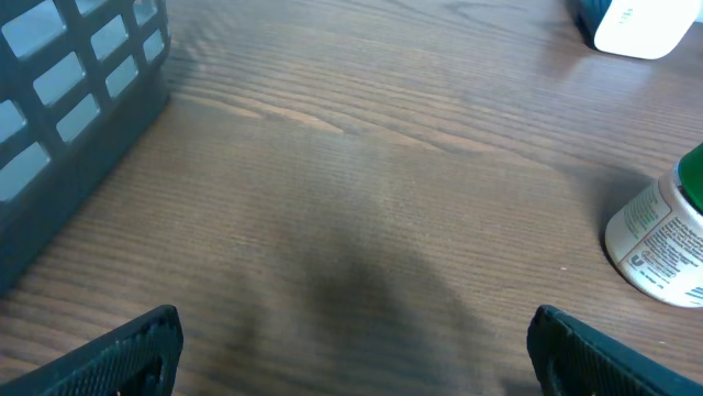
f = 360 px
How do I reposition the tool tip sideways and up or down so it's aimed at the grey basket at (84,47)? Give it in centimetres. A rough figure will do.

Left by 12 cm, up by 6 cm

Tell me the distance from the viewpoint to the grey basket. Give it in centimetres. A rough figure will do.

16 cm

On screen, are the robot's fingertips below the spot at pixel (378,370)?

No

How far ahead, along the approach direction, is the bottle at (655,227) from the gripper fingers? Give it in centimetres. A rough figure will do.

10 cm

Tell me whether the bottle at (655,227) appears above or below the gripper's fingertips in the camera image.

Above

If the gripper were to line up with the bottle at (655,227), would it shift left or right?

Right

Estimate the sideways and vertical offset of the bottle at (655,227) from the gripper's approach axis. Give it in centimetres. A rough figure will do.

Right by 16 cm, down by 3 cm

